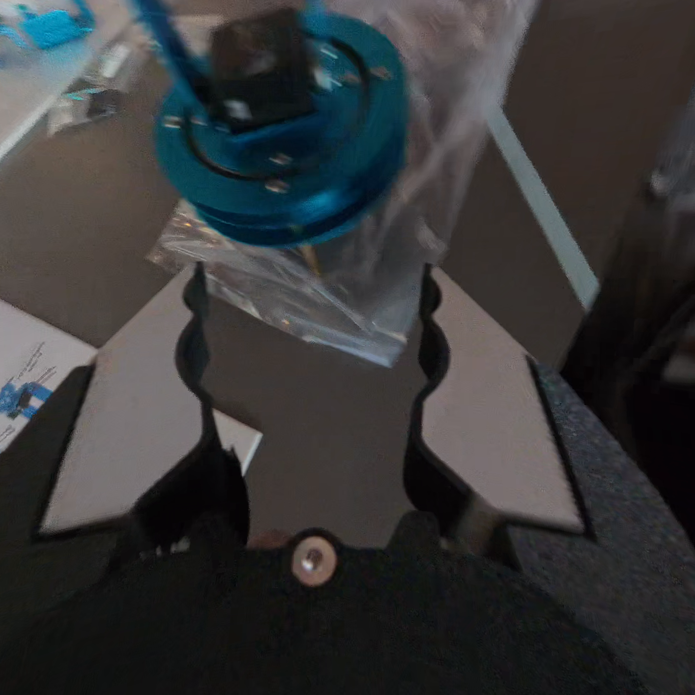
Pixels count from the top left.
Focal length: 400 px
### Measure the dark counter seen at (60,228) to the black servo block seen at (259,68), straight line. In millimeters, please. Answer in a sentence.
In the real scene, the dark counter seen at (60,228) and the black servo block seen at (259,68) are separated by 219 millimetres, point to point.

### Give me the range from the camera to pixel (377,16). In millimeters, please. Answer in a sentence.
Relative to the camera, pixel (377,16) sits at a depth of 276 millimetres.

### Give me the depth of the black servo block seen at (259,68). In millimeters, please. Answer in a sentence.
Relative to the camera, the black servo block seen at (259,68) sits at a depth of 131 millimetres.

